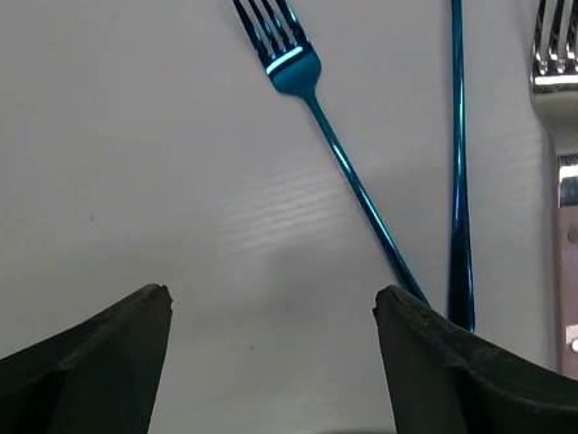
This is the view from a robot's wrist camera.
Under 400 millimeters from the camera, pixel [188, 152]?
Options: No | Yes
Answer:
Yes
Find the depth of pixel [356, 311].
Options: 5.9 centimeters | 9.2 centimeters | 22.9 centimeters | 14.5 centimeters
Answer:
22.9 centimeters
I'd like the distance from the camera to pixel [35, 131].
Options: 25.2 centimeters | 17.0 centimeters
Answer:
25.2 centimeters
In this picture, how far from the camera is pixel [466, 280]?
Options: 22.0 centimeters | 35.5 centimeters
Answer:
22.0 centimeters
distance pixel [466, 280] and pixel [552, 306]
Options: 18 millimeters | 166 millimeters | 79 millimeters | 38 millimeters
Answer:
38 millimeters
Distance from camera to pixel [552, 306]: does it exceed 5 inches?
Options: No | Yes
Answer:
Yes
